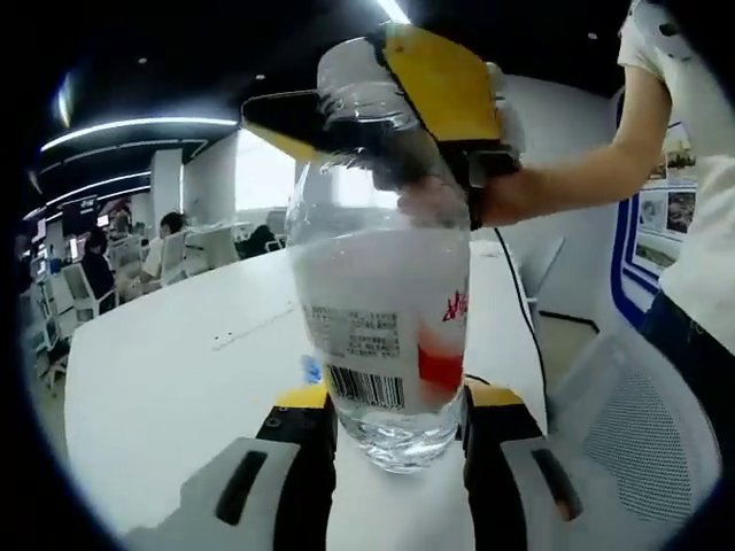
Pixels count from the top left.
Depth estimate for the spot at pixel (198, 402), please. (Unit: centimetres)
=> 24.8cm or so.
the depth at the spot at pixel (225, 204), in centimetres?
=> 382.6cm or so.
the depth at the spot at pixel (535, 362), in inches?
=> 15.5in.
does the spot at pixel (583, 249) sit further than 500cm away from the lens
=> No.
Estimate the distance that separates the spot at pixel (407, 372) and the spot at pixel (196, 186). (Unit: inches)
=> Best guess: 258.2in.
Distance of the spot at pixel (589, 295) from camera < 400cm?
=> Yes.
